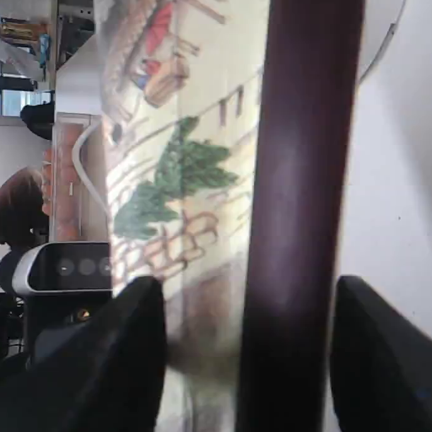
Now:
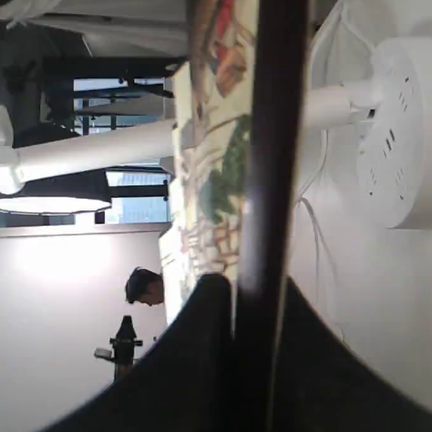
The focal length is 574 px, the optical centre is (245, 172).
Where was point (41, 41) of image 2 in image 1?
out of view
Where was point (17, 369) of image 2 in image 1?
out of view
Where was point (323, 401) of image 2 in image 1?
on the gripper
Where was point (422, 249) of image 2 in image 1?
hidden
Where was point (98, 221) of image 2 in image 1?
out of view
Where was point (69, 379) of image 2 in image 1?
out of view
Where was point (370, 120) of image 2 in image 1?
out of view
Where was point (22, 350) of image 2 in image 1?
out of view
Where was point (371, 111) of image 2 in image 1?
out of view
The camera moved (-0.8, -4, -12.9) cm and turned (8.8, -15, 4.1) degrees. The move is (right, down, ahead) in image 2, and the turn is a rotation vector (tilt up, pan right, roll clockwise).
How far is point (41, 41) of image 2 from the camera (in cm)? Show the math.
Same point in image 1: out of view, so can't triangulate
Depth by eye ≈ 383.0 cm
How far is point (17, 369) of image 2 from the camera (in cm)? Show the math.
Same point in image 1: out of view, so can't triangulate
Depth by eye ≈ 301.9 cm
